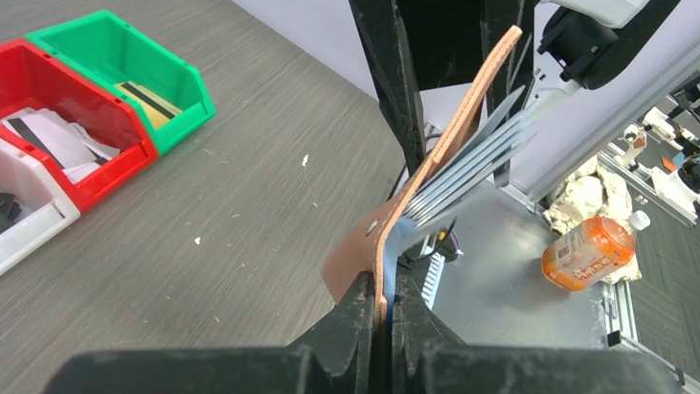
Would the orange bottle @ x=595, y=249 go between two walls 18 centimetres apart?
Yes.
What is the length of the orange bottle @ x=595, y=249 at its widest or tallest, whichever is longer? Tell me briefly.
21 centimetres or so.
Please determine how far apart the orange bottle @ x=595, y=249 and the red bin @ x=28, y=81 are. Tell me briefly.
roughly 86 centimetres
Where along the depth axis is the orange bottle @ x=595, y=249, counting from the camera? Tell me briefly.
Close to 73 centimetres.
